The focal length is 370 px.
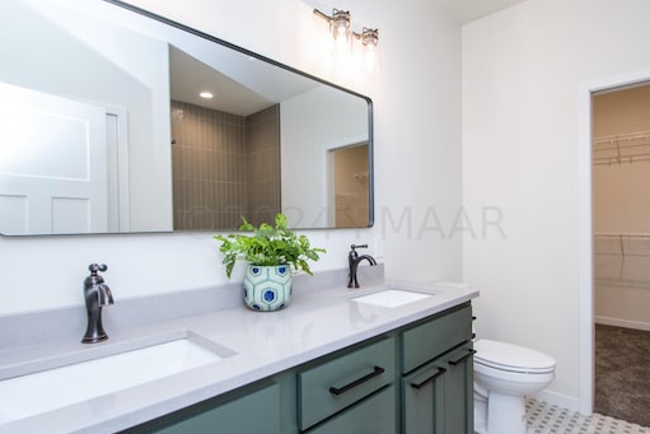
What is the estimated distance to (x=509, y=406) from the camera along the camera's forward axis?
1929 millimetres

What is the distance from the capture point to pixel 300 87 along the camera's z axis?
1684 mm

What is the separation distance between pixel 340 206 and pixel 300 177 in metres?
0.27

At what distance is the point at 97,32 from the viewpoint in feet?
3.72

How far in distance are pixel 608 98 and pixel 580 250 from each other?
2.41 meters

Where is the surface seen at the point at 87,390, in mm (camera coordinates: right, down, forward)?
(-558, 409, 909)

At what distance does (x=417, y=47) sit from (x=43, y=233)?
7.07 feet

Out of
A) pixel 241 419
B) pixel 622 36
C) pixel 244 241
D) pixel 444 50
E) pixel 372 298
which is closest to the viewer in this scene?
pixel 241 419

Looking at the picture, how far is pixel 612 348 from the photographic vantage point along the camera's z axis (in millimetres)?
3112

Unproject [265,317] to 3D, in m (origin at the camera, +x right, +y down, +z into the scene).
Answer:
(-0.19, 0.33, 1.23)

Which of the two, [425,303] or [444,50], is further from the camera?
[444,50]

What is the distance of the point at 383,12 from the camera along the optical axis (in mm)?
2089

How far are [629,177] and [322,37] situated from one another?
355cm

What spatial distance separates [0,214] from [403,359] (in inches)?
47.1

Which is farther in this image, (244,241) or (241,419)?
(244,241)

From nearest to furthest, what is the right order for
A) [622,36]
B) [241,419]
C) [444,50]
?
[241,419], [622,36], [444,50]

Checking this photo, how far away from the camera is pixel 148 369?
40.3 inches

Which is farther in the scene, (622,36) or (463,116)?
(463,116)

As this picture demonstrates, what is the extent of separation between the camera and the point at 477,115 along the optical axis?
8.74 ft

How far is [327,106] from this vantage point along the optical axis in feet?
5.90

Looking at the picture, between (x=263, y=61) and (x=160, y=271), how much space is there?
903 mm

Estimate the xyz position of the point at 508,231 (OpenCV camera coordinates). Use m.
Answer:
(1.27, 0.10, 2.52)

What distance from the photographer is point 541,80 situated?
237 centimetres
